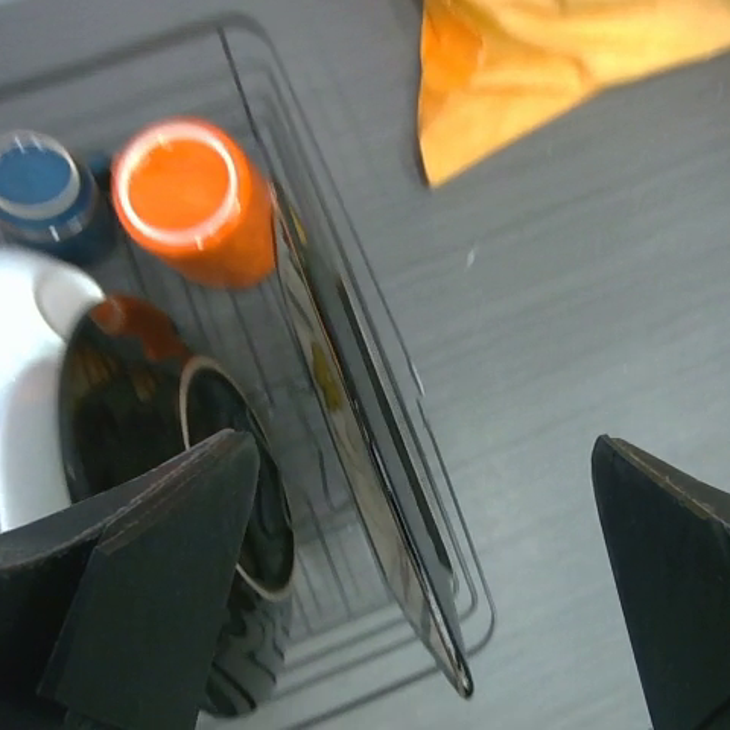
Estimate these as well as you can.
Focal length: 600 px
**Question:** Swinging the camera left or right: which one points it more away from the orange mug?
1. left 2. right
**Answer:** 2.

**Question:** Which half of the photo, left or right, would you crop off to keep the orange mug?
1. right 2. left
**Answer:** 1.

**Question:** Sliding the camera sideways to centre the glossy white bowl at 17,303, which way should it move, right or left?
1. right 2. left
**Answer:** 2.

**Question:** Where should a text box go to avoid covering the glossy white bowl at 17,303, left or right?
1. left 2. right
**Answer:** 2.

